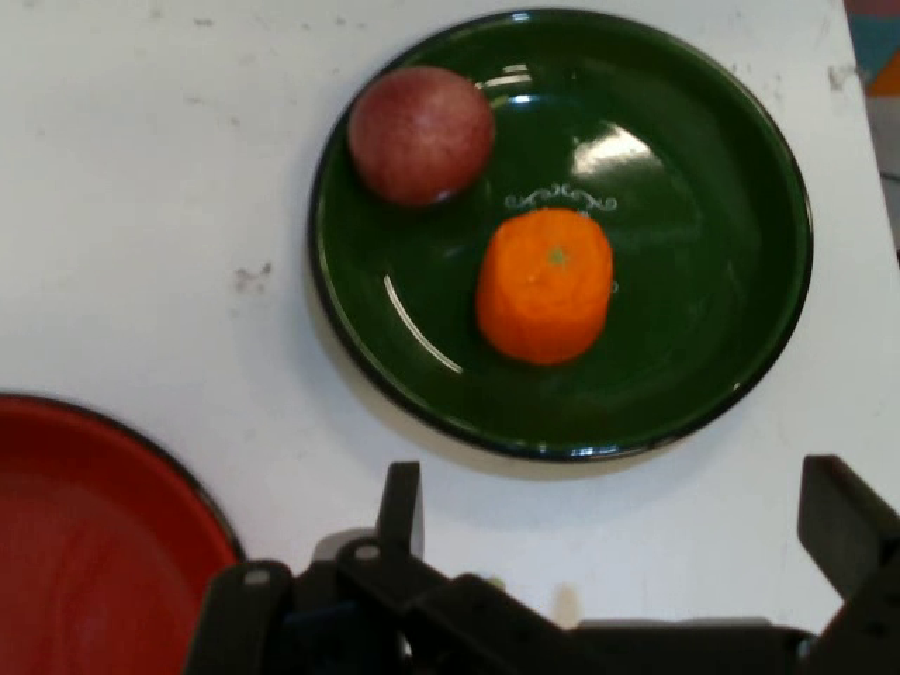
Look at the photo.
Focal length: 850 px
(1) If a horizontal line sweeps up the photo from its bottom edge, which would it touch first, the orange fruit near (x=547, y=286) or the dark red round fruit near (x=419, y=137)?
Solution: the orange fruit
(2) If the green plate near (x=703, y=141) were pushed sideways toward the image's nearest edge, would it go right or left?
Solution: right
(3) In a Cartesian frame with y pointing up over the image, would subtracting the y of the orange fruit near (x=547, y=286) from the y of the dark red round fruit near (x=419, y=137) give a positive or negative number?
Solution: positive
